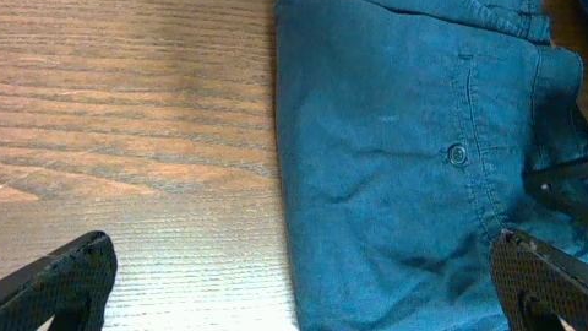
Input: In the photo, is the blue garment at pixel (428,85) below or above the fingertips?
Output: above
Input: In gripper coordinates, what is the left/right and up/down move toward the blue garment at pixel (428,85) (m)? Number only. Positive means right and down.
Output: +0.087, +0.035
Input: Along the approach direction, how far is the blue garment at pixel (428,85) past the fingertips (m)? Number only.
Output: 0.190
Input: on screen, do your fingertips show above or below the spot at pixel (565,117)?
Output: below
